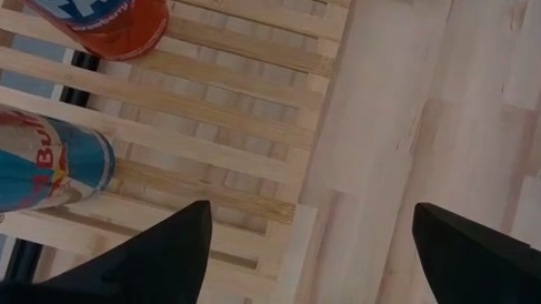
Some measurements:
From where the picture was taken, the spot at pixel (140,237) is about 0.079 m away.
The range from the camera to the spot at pixel (492,128) is 0.419 m.
The camera sees the spot at pixel (123,104) at a depth of 0.259 m.
The camera sees the spot at pixel (517,88) at a depth of 0.422 m.
Measured from the camera, the spot at pixel (443,56) is 0.426 m away.
A straight line from the spot at pixel (517,88) to the spot at pixel (250,208) would be 0.377 m long.
The spot at pixel (123,104) and the spot at pixel (220,46) sit about 0.080 m from each other.
The spot at pixel (220,46) has a depth from the camera of 0.258 m.
